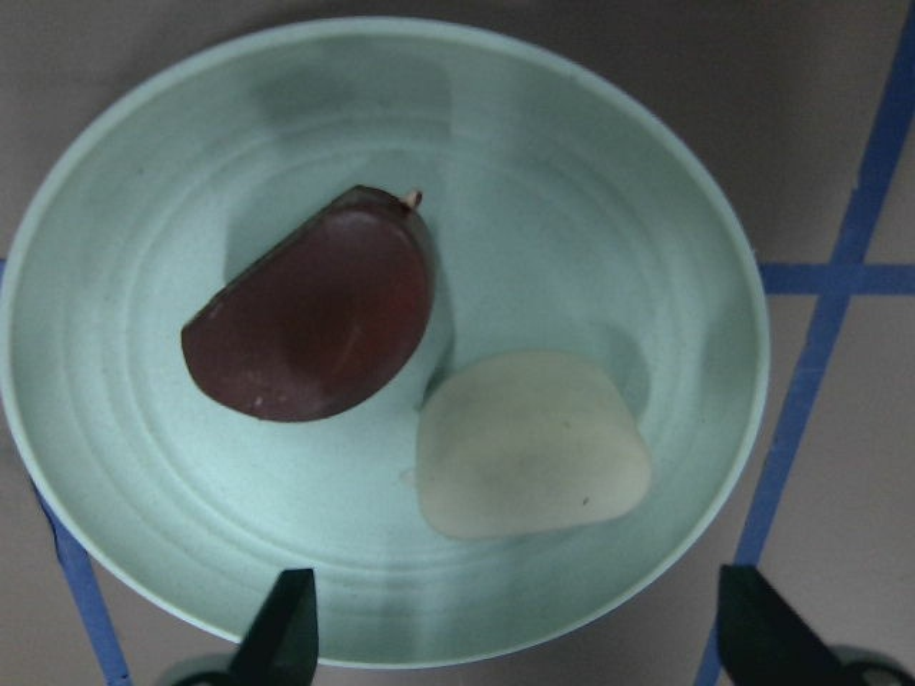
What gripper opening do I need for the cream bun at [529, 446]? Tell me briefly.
Just about 5.8 cm.

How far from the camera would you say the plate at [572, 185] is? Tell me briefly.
16.8 cm from the camera.

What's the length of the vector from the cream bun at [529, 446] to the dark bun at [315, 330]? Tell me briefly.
Around 5.9 cm.

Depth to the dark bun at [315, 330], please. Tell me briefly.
The dark bun at [315, 330] sits about 14.5 cm away.

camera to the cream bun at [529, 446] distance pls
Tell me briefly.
Estimated at 16.3 cm.

